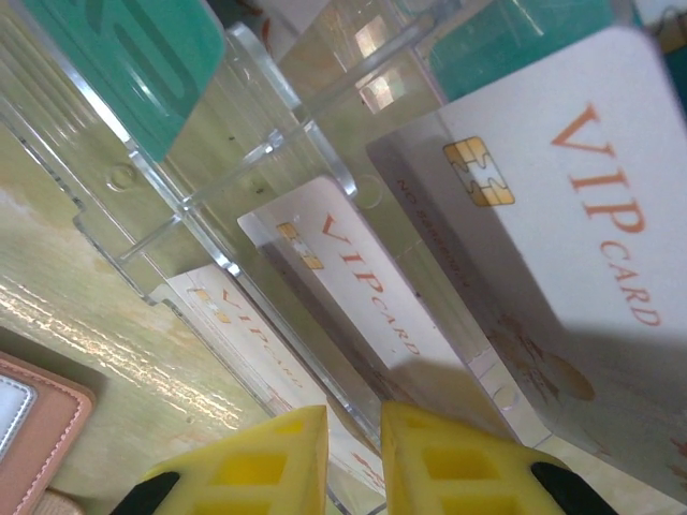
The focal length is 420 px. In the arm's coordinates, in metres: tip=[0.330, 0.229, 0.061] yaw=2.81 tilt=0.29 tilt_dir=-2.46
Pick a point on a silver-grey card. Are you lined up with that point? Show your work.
Silver-grey card: pixel (354, 284)
Going straight down, the gripper lands at: (331, 342)
Offset right in the picture ~ -0.001 m
Offset up in the picture ~ 0.034 m
Picture right, in the arm's axes = (cos(yaw), sin(yaw)) = (cos(2.81), sin(2.81)) = (-0.946, 0.326)
Picture up, in the arm's axes = (-sin(yaw), cos(yaw)) = (-0.326, -0.946)
Move = offset right * picture right + offset up * picture up = -0.001 * (-0.946, 0.326) + 0.034 * (-0.326, -0.946) = (-0.010, -0.032) m
Target = tip + move = (0.330, 0.229) + (-0.010, -0.032) = (0.320, 0.197) m
Distance to move = sqrt((-0.010)**2 + (-0.032)**2) = 0.034 m
Lined up (within 0.02 m)? 0.034 >= 0.02, so no
